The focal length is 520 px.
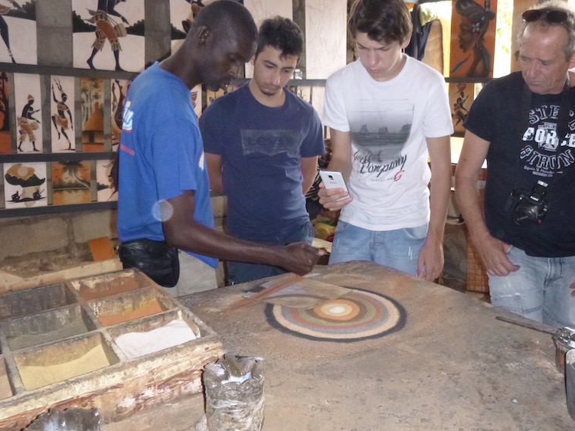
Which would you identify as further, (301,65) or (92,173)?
(301,65)

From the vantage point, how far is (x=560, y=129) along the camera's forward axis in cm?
200

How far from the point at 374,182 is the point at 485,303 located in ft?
2.48

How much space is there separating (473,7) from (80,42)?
322cm

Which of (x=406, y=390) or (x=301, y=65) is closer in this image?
(x=406, y=390)

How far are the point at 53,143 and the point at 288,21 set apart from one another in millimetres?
1868

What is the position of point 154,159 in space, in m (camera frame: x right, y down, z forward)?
(-0.42, -0.18, 1.69)

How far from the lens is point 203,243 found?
5.76 ft

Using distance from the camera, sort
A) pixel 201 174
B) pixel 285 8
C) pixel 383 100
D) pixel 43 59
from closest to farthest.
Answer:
1. pixel 201 174
2. pixel 383 100
3. pixel 43 59
4. pixel 285 8

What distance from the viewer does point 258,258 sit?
185cm

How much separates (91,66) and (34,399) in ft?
9.62

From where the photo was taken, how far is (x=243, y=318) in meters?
1.66

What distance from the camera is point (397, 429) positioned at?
1098 mm

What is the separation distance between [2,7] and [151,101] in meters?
2.10

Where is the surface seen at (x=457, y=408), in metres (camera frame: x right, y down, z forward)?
(0.39, 0.44, 1.17)

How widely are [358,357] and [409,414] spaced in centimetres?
28

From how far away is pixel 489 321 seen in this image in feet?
5.32

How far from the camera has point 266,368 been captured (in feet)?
4.46

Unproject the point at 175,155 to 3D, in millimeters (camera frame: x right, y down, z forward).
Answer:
(-351, -188, 1671)

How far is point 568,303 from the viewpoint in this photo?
2087 millimetres

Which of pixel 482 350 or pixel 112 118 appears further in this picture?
pixel 112 118

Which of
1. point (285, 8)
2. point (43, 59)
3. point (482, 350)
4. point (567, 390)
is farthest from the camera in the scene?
point (285, 8)

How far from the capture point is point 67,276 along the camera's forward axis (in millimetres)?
3623
